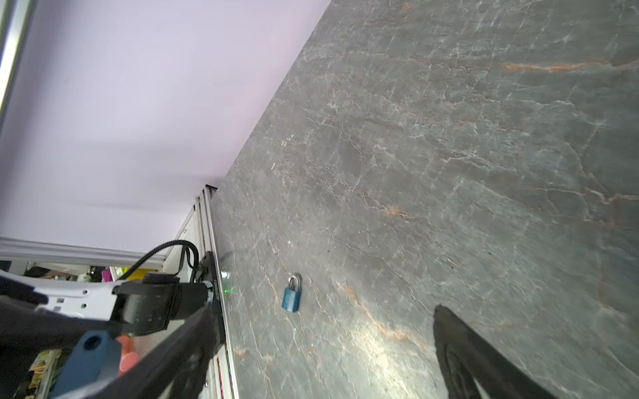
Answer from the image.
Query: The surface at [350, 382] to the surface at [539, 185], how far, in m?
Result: 0.241 m
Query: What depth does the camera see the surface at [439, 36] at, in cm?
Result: 27.2 cm
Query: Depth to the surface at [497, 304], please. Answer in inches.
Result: 6.8 in
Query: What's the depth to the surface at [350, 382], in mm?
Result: 230 mm
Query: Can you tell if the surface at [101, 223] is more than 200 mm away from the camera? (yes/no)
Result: Yes
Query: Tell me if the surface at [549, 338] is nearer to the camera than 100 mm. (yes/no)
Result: No
